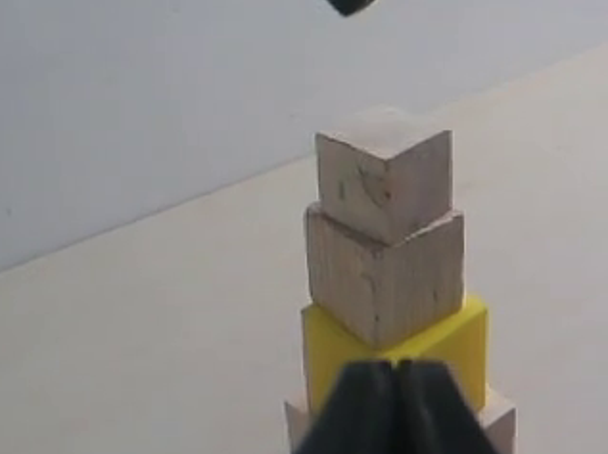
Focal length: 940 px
In reality, the smaller pale wood cube at pixel (382, 165) is 5.4 centimeters wide.
